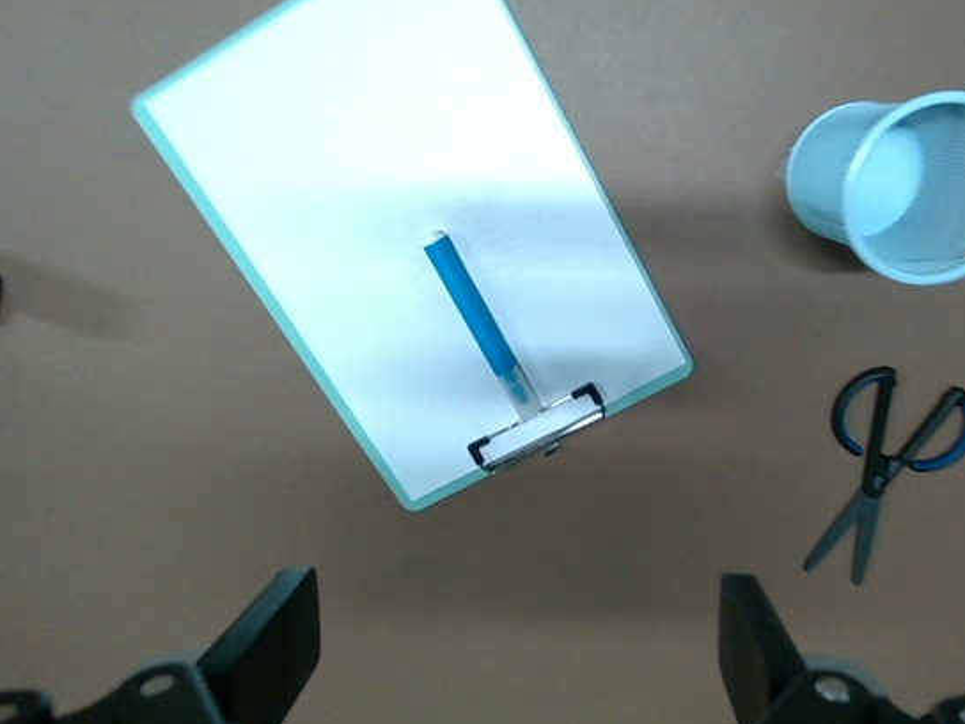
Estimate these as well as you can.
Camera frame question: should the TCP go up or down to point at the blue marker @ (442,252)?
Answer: up
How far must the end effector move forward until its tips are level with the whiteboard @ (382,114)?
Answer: 263 millimeters
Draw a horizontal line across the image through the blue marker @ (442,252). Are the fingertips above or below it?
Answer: below
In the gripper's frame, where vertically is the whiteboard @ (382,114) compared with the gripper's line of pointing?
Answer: up: 164 millimeters
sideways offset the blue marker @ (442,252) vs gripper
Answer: left: 64 millimeters
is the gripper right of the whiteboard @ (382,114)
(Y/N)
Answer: Y
